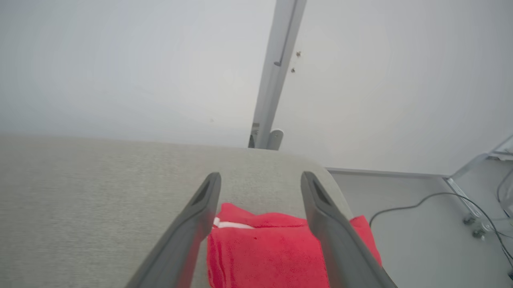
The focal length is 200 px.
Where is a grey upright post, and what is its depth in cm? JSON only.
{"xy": [276, 71], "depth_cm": 51.3}
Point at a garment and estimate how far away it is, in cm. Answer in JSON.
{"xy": [260, 251], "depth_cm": 22.1}
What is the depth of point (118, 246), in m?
0.222
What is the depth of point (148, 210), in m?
0.261
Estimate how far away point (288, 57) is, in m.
0.498
